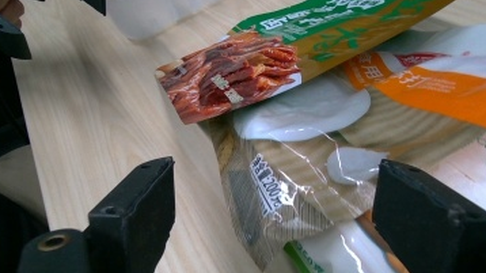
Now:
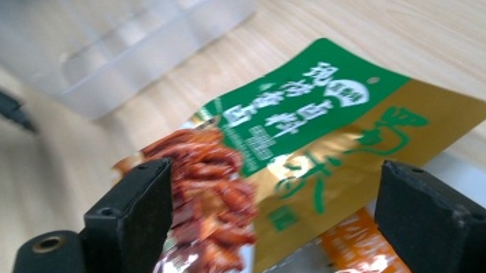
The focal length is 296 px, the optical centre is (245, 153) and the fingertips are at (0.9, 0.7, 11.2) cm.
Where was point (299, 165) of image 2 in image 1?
[332, 34]
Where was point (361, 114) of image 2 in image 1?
[380, 8]
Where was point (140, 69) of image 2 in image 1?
[179, 3]
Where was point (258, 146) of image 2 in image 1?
[294, 31]
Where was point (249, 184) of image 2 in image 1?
[290, 47]
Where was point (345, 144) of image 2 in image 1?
[370, 21]
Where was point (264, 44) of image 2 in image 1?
out of view
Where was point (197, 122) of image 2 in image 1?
[235, 33]
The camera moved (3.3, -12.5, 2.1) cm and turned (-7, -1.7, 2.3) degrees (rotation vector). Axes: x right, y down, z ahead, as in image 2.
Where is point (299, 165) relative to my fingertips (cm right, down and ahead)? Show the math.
Match in image 1: (332, 34)
Lens distortion: small
Corrected for the turn = (332, 34) rotated by (7, 1.7, -2.3) degrees = (341, -16)
Shift in y = -16 - 165 = -181 px
Pixels from centre = -16 - 153 = -169 px
Depth = (focal length * move down - pixels from centre * move ahead) / shift = (296 * (-12.5) - (-169) * 2.1) / (-181) = (-3700 - (-354.9)) / (-181) = -3345.1 / (-181) = 18.5 cm
Right of the camera = (x - centre x) * depth / focal length = (299 - 245) * 18.5 / 296 = 3.4 cm
Down from the camera = (y - centre y) * depth / focal length = (165 - 153) * 18.5 / 296 = 0.8 cm
Offset = (right, down, depth) - fingertips = (3.4, 0.8, 18.5) - (0.9, 0.7, 11.2) = (2.5, 0.1, 7.3) cm
Is that point where the fingertips would close? no
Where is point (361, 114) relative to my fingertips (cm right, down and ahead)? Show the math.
Match in image 1: (380, 8)
Lens distortion: small
Corrected for the turn = (380, 8) rotated by (7, 1.7, -2.3) degrees = (394, -49)
Shift in y = -49 - 114 = -163 px
Pixels from centre = -49 - 153 = -202 px
Depth = (focal length * move down - pixels from centre * move ahead) / shift = (296 * (-12.5) - (-202) * 2.1) / (-163) = (-3700 - (-424.2)) / (-163) = -3275.8 / (-163) = 20.1 cm
Right of the camera = (x - centre x) * depth / focal length = (361 - 245) * 20.1 / 296 = 7.9 cm
Down from the camera = (y - centre y) * depth / focal length = (114 - 153) * 20.1 / 296 = -2.6 cm
Offset = (right, down, depth) - fingertips = (7.9, -2.6, 20.1) - (0.9, 0.7, 11.2) = (7.0, -3.3, 8.9) cm
Is that point where the fingertips would close? no
